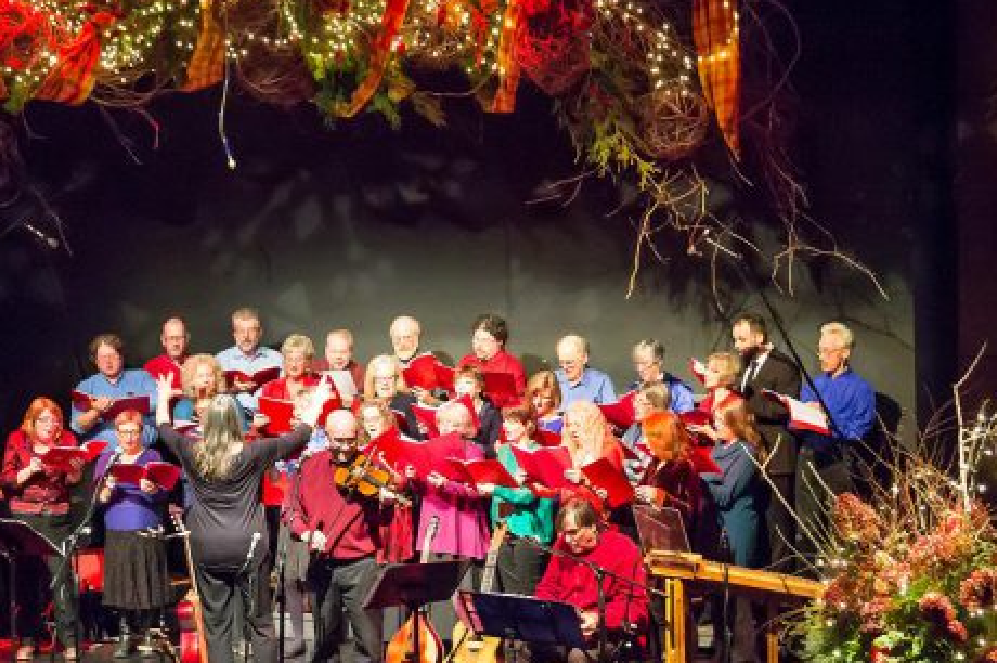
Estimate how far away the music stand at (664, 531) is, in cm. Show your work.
Edges: (631, 507), (690, 550)
True size ≈ 34.7 cm
Size in pixels = √((690 - 631)² + (550 - 507)²) = 73 px
Focal length ≈ 1830 px
Distance from the camera = focal length × true size / size in pixels = 1830 × 34.7 / 73 = 869.9 cm
